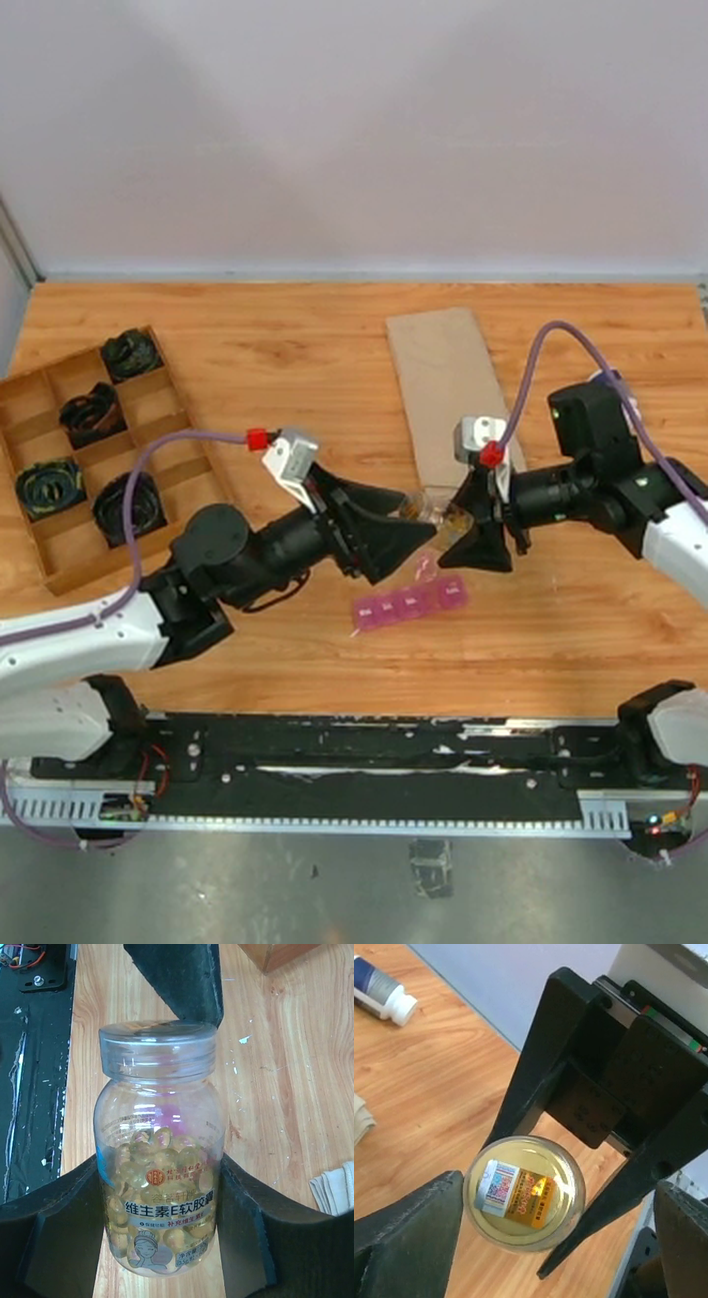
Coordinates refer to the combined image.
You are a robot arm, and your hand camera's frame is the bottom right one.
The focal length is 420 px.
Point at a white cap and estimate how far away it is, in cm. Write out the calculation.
Pixel: (403, 1009)
Opposite edges: (392, 1019), (413, 999)
Size in pixels = sqrt((413 - 392)^2 + (1019 - 999)^2) = 29 px
Actual size: about 3.6 cm
Distance from the camera = focal length * actual size / size in pixels = 420 * 3.6 / 29 = 52.1 cm
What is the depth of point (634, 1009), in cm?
18.0
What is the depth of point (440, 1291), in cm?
12.4
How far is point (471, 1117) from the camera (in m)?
0.517
